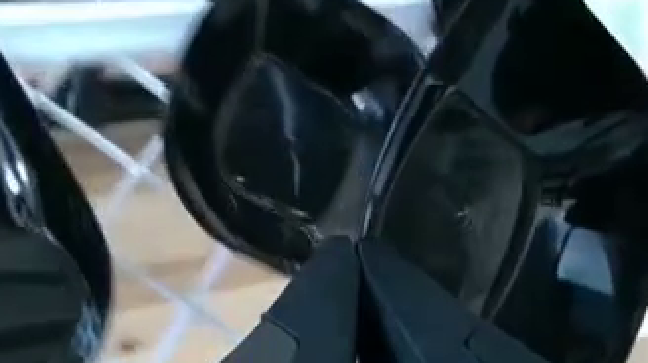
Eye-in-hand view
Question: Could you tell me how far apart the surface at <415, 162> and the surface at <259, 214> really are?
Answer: about 46 mm

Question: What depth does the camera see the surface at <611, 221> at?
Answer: about 144 mm

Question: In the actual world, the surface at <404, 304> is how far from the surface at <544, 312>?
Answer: about 73 mm

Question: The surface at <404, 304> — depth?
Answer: about 80 mm

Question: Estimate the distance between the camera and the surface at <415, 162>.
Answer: about 125 mm

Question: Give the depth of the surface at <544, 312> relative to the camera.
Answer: about 141 mm

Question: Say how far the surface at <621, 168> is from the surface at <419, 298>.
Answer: about 84 mm

